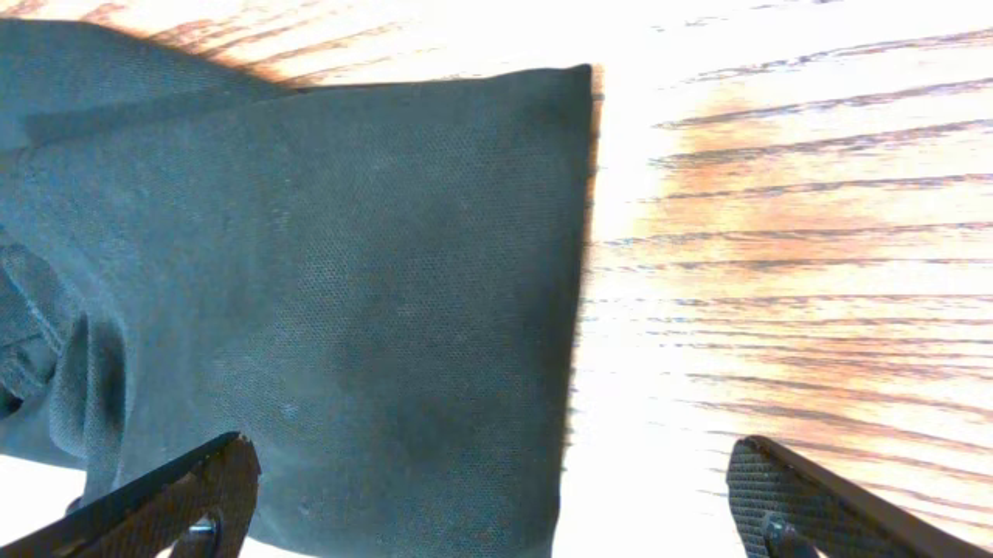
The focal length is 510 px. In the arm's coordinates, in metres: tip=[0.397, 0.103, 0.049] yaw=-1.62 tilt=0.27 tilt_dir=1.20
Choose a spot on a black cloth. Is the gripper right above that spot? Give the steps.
Black cloth: pixel (290, 253)
Spot straight below the gripper: (542, 335)
Gap right in the picture ≈ -0.080 m
Gap up in the picture ≈ 0.019 m
Picture right, in the arm's axes = (cos(yaw), sin(yaw)) = (cos(-1.62), sin(-1.62)) = (-0.049, -0.999)
Picture up, in the arm's axes = (-sin(yaw), cos(yaw)) = (0.999, -0.049)
Move = gap right · picture right + gap up · picture up = -0.080 · (-0.049, -0.999) + 0.019 · (0.999, -0.049) = (0.023, 0.079) m
New position = tip + move = (0.397, 0.103) + (0.023, 0.079) = (0.420, 0.182) m
Distance to move = √(0.023² + 0.079²) = 0.082 m
Lined up (within 0.02 m)? 0.082 ≥ 0.02, so no
